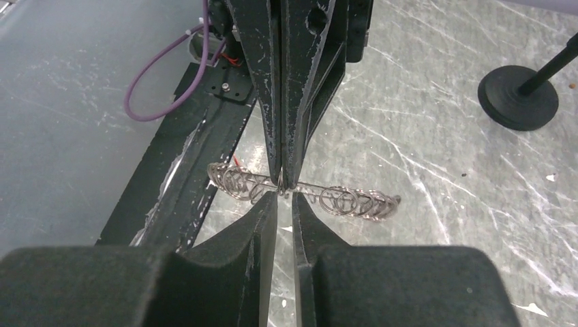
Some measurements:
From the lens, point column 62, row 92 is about 469 mm away.
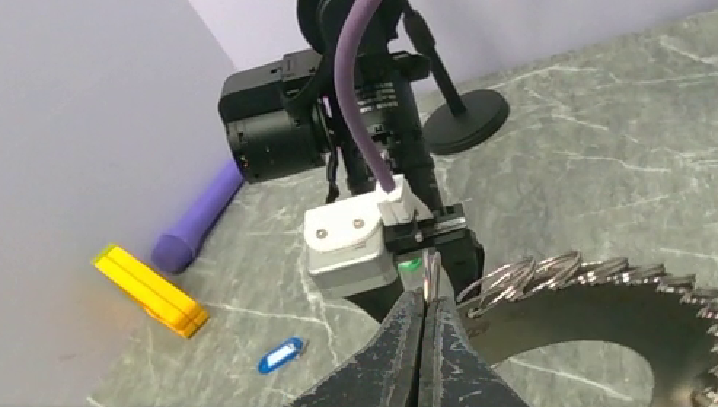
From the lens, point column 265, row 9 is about 945 mm away.
